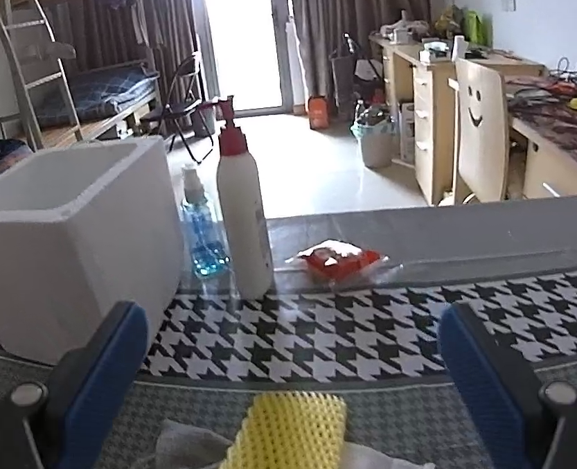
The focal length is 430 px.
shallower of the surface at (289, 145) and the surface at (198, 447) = surface at (198, 447)
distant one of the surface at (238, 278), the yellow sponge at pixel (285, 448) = surface at (238, 278)
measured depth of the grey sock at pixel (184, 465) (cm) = 22.4
